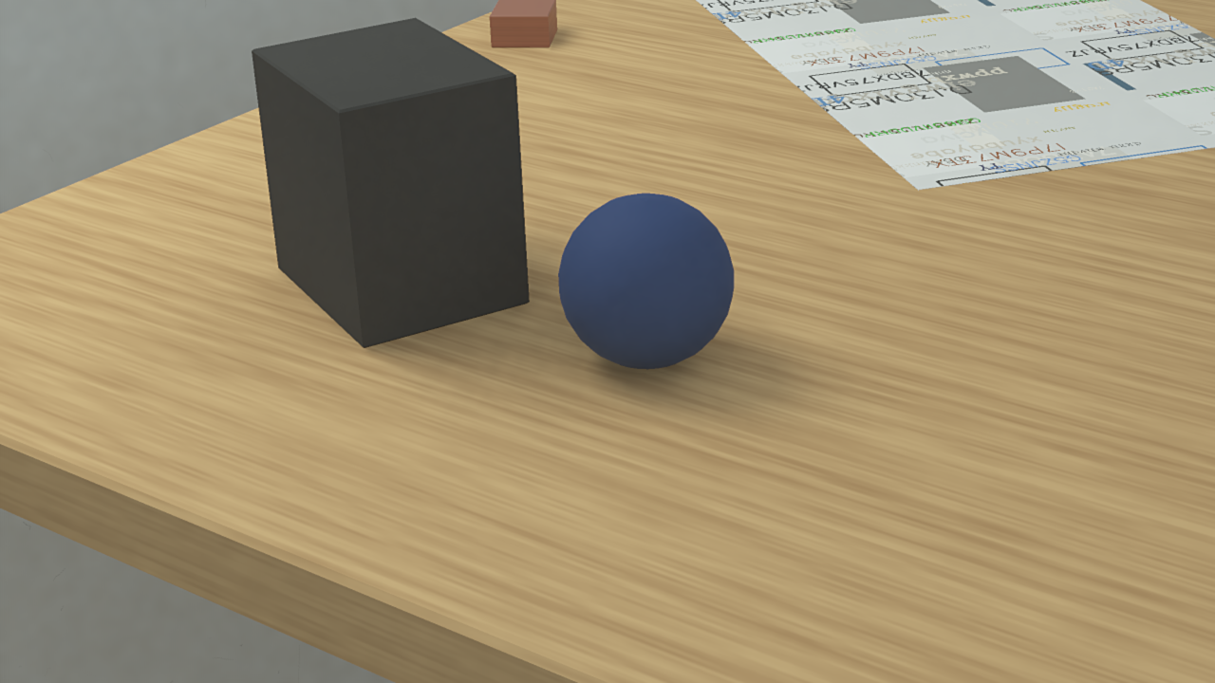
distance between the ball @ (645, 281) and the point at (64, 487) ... 189 millimetres.
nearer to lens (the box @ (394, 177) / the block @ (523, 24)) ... The box.
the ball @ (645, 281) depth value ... 577 millimetres.
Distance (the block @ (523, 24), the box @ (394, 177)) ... 320 millimetres.
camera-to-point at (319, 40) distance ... 660 millimetres.
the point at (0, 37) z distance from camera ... 1033 millimetres.
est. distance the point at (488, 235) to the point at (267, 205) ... 146 millimetres.
